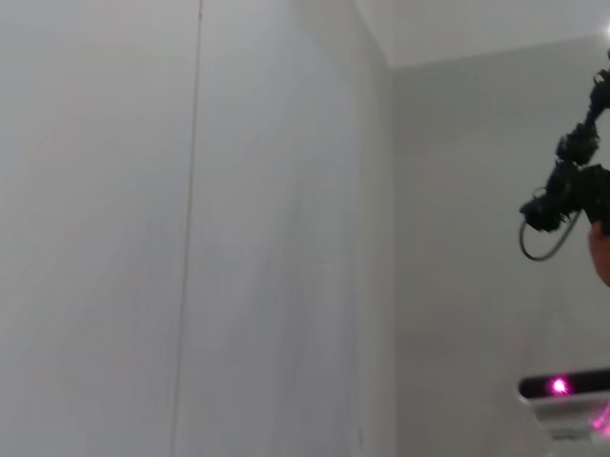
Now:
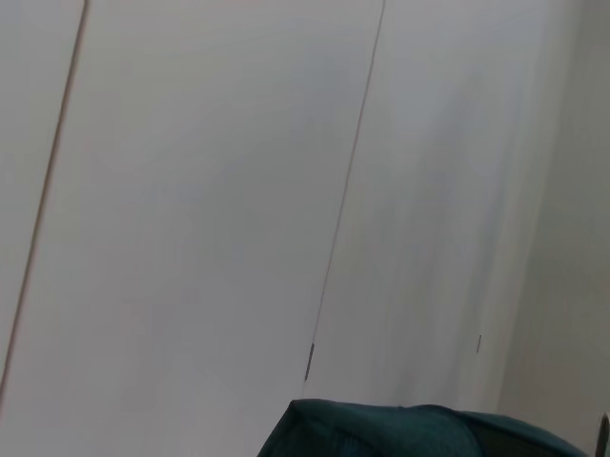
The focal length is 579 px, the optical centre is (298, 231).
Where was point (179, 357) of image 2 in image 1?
out of view
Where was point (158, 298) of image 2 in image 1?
out of view
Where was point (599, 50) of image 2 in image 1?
[411, 148]
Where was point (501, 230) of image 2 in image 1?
[358, 322]
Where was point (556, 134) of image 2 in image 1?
[391, 225]
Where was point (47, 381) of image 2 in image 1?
out of view
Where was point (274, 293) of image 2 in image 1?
[114, 444]
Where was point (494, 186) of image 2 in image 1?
[340, 282]
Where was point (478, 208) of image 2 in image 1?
[330, 307]
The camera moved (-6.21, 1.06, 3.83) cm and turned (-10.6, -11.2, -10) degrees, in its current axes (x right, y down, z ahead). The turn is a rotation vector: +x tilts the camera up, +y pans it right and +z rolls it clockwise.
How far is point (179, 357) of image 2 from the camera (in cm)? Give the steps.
Match in image 1: out of view, so can't triangulate
Depth ≈ 49.2 cm
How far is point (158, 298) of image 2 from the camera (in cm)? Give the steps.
Match in image 1: out of view, so can't triangulate
Depth ≈ 45.9 cm
